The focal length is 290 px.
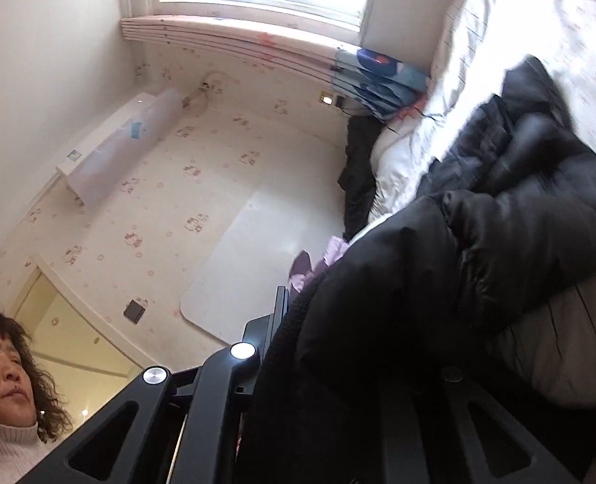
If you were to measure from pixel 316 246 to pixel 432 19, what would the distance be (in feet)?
3.849

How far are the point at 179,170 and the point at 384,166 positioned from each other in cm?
113.2

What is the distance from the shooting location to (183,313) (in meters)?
1.154

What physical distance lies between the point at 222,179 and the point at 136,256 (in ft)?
2.081

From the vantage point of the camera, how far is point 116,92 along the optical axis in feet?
5.444

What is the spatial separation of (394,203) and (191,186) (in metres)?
1.060

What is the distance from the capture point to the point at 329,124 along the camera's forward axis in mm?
1622

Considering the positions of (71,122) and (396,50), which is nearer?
(396,50)

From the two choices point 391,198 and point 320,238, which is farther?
point 320,238

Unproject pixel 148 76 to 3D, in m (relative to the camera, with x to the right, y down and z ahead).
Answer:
(-1.233, -1.335, 1.809)

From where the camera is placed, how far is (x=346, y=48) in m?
1.030

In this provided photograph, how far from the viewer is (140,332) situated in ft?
3.535

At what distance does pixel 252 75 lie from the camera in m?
1.543

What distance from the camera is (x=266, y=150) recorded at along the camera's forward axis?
1.650 meters

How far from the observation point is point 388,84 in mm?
1082

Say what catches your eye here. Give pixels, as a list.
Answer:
- jacket (507,236)
- lilac cloth (335,250)

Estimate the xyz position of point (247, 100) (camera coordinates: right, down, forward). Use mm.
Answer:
(-341, -939, 1718)

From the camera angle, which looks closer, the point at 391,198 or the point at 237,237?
the point at 391,198
